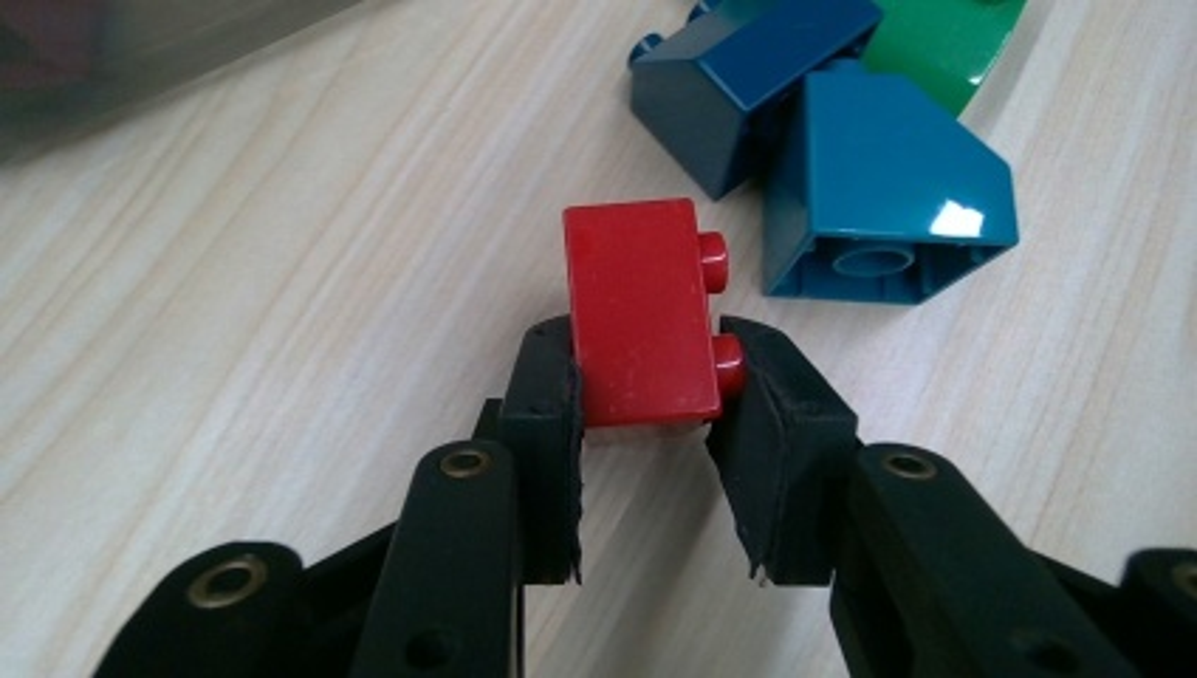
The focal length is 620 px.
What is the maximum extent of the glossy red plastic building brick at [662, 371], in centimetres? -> 3.1 centimetres
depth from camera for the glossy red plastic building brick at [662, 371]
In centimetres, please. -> 8.5 centimetres
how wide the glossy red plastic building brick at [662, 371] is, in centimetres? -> 1.9 centimetres
